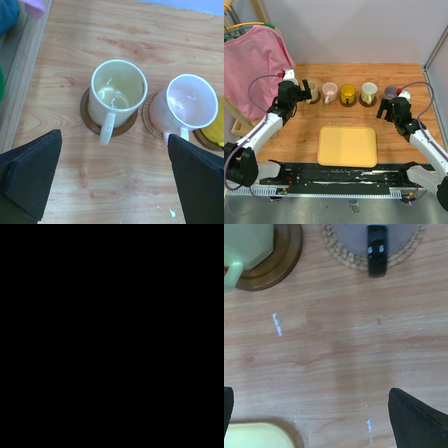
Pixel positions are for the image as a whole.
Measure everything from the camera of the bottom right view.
Input: How far across, left or right, is the white-green cup at (235, 226) from the jaws? Reply in plain English.
Output: My estimate is 59 millimeters to the left.
Input: Tell me the along-axis distance from the gripper's tips to the white-green cup at (235, 226). Reply in plain English.
Output: Estimated 125 millimeters.
